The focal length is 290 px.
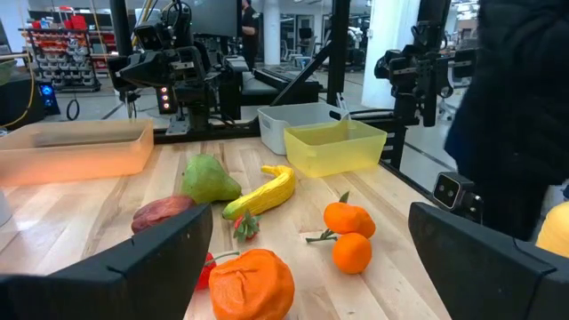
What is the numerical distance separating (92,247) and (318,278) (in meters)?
0.28

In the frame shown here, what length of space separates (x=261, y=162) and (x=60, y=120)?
441.2 centimetres

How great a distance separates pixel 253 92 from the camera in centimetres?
106.6

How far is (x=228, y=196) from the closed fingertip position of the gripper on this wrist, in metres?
0.35

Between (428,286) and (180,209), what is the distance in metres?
0.29

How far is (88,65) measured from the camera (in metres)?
5.02

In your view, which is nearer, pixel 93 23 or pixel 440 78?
pixel 440 78

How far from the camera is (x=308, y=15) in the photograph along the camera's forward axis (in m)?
4.07

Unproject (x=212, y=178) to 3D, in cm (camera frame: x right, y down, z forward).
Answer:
(-11.1, 2.3, 42.7)

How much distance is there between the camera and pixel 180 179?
1.756 ft

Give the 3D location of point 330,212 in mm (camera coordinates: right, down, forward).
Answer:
(51, 60, 342)

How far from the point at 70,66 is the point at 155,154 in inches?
220.12

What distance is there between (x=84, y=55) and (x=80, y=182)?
226.46 inches

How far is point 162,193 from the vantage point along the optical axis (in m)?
0.48

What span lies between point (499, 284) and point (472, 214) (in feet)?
1.36

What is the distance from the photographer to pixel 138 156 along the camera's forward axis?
54.4 centimetres

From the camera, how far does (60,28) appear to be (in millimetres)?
4625

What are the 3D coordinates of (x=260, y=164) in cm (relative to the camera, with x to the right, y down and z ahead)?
(-5.5, 0.5, 59.4)

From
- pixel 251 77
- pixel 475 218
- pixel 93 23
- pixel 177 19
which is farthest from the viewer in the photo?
pixel 93 23

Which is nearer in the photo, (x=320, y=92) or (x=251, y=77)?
(x=320, y=92)

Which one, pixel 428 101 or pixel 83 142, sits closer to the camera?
pixel 83 142

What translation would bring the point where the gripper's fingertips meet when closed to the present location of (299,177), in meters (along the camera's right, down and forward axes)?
(0.013, 0.008, 0.434)

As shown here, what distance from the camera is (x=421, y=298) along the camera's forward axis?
288 millimetres

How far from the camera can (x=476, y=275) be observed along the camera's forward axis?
7.4 centimetres

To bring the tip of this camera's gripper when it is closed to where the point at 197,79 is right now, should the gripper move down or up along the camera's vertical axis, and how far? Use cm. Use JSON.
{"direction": "up", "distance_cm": 17.5}

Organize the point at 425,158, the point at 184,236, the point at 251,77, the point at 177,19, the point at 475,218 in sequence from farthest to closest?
the point at 425,158 → the point at 251,77 → the point at 177,19 → the point at 475,218 → the point at 184,236

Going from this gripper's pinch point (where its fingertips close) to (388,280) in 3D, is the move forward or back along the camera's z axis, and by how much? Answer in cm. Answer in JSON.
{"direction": "forward", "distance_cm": 20.0}
